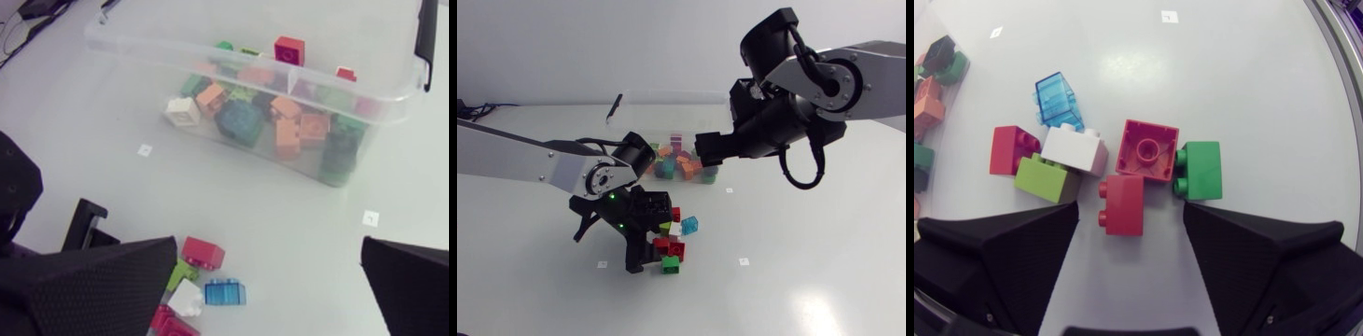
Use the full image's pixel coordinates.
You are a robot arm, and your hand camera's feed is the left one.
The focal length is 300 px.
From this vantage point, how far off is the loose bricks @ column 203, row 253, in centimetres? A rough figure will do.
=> 27 centimetres
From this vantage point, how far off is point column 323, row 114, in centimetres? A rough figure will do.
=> 19 centimetres
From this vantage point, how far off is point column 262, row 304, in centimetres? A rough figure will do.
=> 27 centimetres
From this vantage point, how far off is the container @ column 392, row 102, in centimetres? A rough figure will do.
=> 13 centimetres
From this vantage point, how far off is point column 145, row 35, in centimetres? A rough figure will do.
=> 30 centimetres
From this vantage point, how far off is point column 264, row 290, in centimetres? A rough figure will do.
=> 27 centimetres
